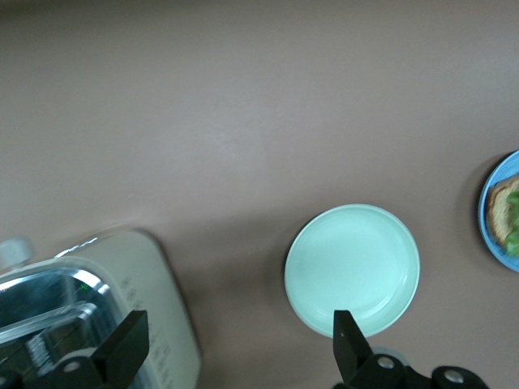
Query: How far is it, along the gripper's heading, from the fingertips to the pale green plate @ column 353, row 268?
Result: about 29.9 cm
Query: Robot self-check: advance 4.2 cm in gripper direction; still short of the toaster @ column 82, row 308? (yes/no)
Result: yes
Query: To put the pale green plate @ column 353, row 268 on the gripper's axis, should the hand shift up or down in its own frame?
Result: down
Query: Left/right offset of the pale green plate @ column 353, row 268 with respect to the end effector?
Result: right: 14.6 cm
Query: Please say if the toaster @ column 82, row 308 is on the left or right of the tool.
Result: left
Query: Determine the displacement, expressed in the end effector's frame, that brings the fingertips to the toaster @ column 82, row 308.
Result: left: 14.8 cm, then down: 4.4 cm, then forward: 10.6 cm
